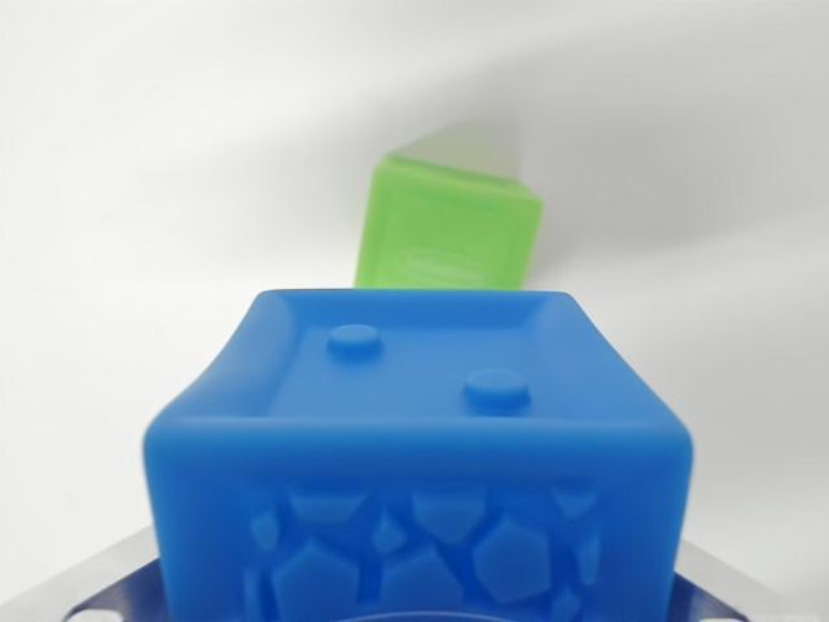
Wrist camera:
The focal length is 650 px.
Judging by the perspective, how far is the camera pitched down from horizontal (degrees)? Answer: 73°
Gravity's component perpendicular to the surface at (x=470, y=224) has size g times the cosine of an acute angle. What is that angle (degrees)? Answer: 1°
